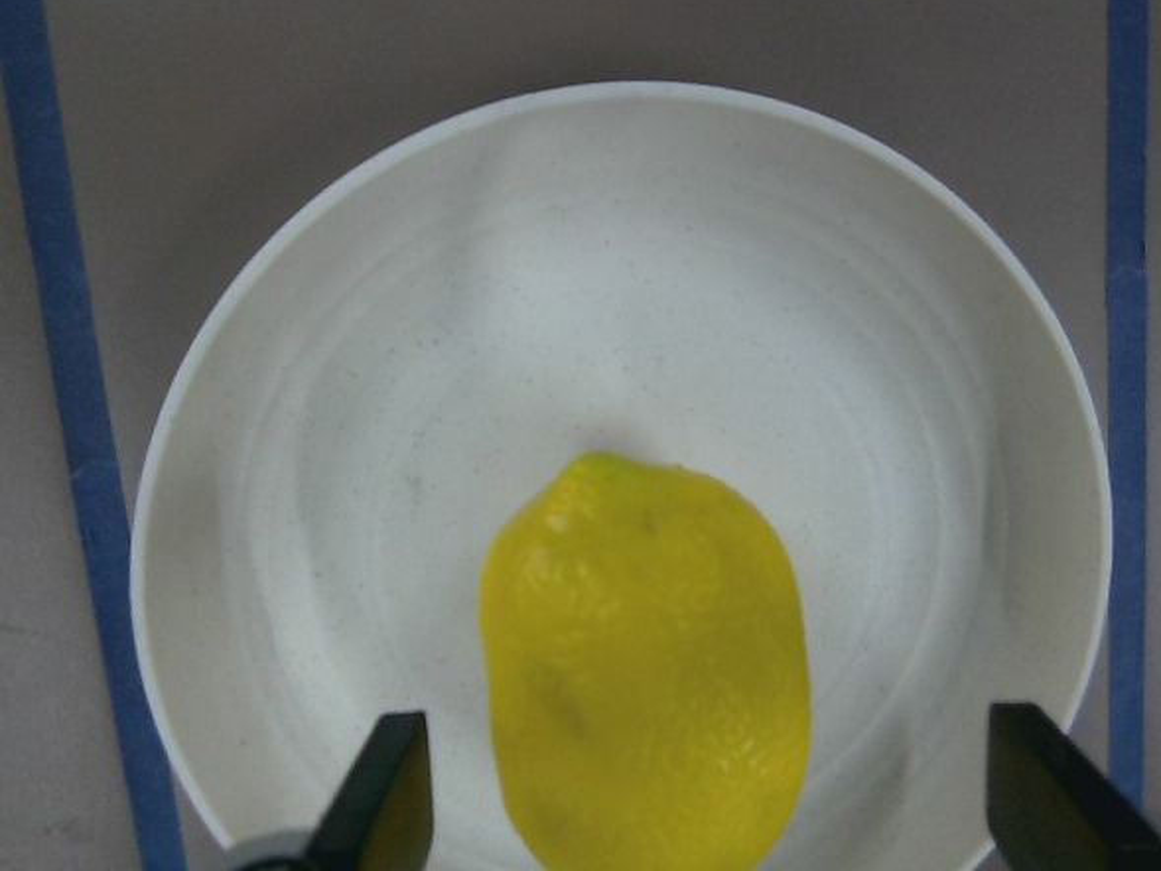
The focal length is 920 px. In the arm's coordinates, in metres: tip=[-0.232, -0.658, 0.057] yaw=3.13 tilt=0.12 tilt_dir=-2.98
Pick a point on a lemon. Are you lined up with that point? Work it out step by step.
Lemon: at (645, 639)
Spot straight below the gripper: (702, 727)
Error right in the image ≈ -0.011 m
Error up in the image ≈ 0.020 m
Image right, in the arm's axes = (cos(yaw), sin(yaw)) = (cos(3.13), sin(3.13)) = (-1.000, 0.012)
Image up, in the arm's axes = (-sin(yaw), cos(yaw)) = (-0.012, -1.000)
Move = error right × image right + error up × image up = -0.011 × (-1.000, 0.012) + 0.020 × (-0.012, -1.000) = (0.011, -0.020) m
Goal = tip + move = (-0.232, -0.658) + (0.011, -0.020) = (-0.221, -0.678) m
Distance to move = √(0.011² + (-0.020)²) = 0.023 m
Lined up (within 0.02 m)? 0.023 ≥ 0.02, so no
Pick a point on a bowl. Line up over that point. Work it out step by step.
Bowl: at (702, 278)
Spot straight below the gripper: (702, 727)
Error right in the image ≈ 0.009 m
Error up in the image ≈ 0.079 m
Image right, in the arm's axes = (cos(yaw), sin(yaw)) = (cos(3.13), sin(3.13)) = (-1.000, 0.012)
Image up, in the arm's axes = (-sin(yaw), cos(yaw)) = (-0.012, -1.000)
Move = error right × image right + error up × image up = 0.009 × (-1.000, 0.012) + 0.079 × (-0.012, -1.000) = (-0.010, -0.079) m
Goal = tip + move = (-0.232, -0.658) + (-0.010, -0.079) = (-0.242, -0.737) m
Distance to move = √((-0.010)² + (-0.079)²) = 0.080 m
Lined up already (within 0.02 m)? 0.080 ≥ 0.02, so no
